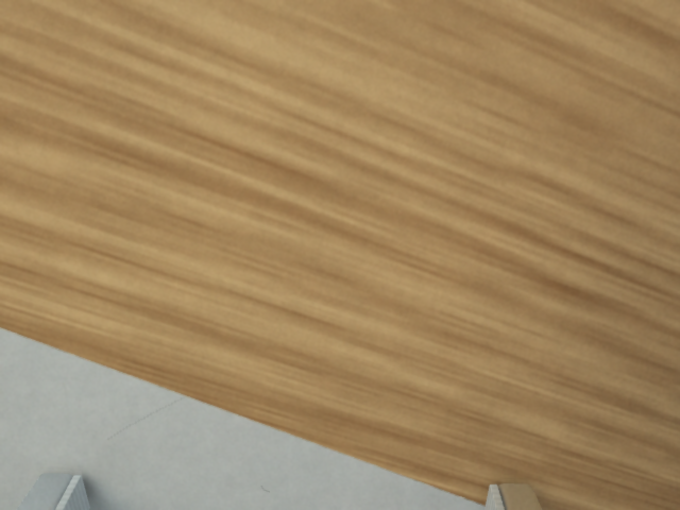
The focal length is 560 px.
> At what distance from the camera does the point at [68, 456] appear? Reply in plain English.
Approximately 4.2 in.
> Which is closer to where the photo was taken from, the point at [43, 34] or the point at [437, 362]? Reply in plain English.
The point at [43, 34] is nearer the lens.
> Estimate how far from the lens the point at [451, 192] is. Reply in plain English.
Maybe 3.2 in.
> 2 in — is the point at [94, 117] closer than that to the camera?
nope
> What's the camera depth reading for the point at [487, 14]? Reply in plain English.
Its depth is about 2.7 in.
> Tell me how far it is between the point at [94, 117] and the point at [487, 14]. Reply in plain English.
It comes to 2.1 in.
